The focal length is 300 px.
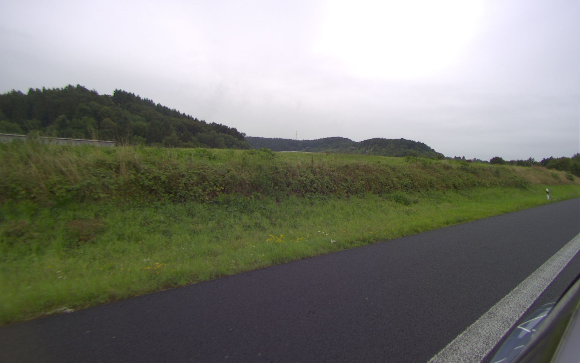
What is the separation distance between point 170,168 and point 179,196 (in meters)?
0.98

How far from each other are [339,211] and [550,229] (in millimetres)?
6591

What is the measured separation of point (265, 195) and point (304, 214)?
64.8 inches

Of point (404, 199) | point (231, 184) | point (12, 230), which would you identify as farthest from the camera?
point (404, 199)

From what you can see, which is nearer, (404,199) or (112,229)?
(112,229)

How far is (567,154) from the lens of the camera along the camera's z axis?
79.5 metres

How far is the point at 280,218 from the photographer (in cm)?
958

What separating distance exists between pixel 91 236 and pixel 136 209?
170 centimetres

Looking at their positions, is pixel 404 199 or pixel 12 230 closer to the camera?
pixel 12 230

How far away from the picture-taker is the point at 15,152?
24.3 ft

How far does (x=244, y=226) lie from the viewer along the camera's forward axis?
27.7 feet

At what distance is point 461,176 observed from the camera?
80.9 feet

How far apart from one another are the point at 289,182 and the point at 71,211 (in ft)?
24.3

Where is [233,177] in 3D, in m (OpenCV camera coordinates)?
(-1.86, -0.02, 10.54)

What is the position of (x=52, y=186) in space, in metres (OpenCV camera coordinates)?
(-5.65, 0.19, 7.25)

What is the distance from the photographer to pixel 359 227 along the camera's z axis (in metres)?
9.42

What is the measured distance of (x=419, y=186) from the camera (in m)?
18.6

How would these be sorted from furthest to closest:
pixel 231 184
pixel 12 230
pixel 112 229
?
pixel 231 184
pixel 112 229
pixel 12 230

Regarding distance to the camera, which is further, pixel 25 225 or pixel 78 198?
pixel 78 198

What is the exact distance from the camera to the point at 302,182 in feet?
41.8

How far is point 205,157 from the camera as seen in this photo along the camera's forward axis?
40.2ft

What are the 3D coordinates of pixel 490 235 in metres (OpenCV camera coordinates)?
(5.54, 1.50, 8.12)

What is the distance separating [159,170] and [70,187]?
220 centimetres
